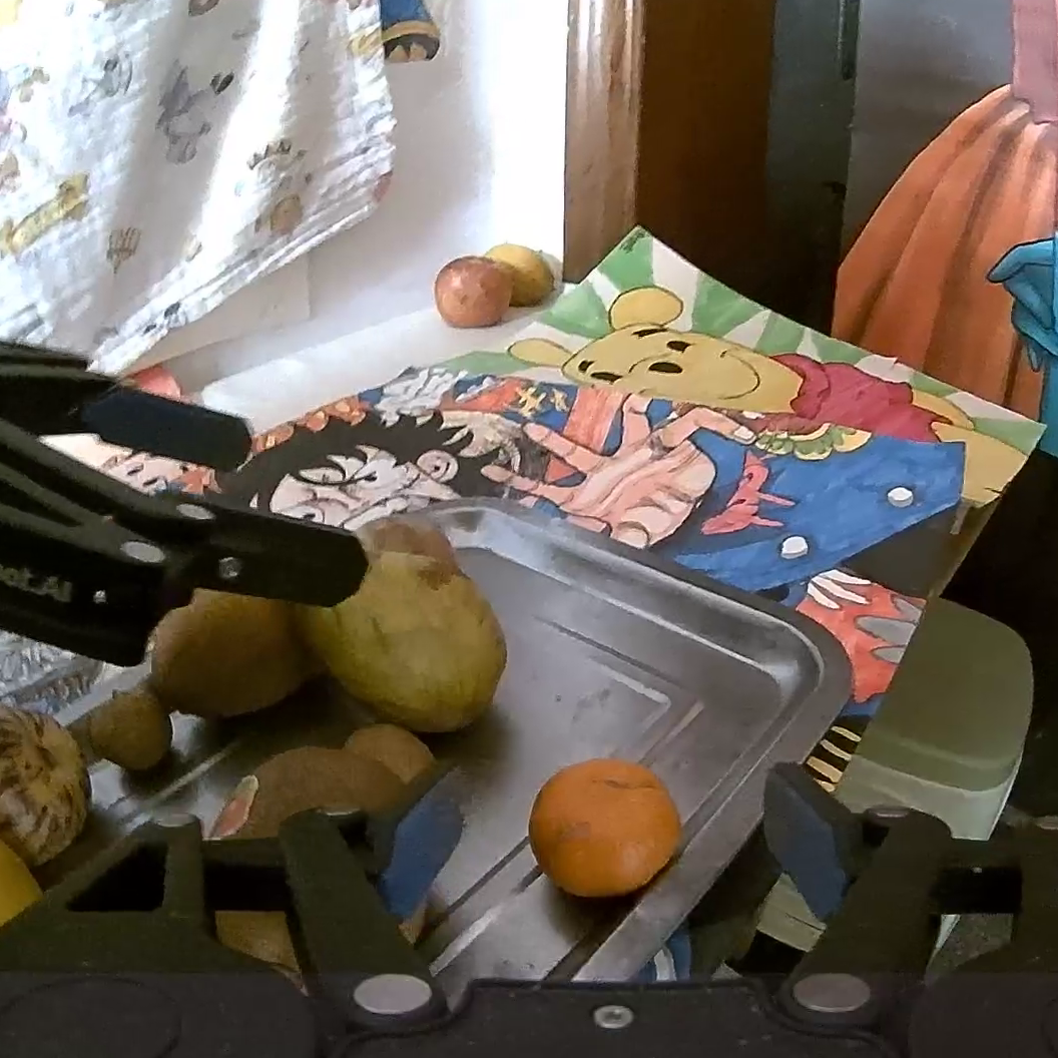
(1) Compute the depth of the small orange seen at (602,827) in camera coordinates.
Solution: 17.1 cm
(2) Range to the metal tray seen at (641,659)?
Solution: 26.0 cm
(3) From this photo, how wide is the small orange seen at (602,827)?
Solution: 3.7 cm
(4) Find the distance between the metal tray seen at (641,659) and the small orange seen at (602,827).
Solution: 9.6 cm
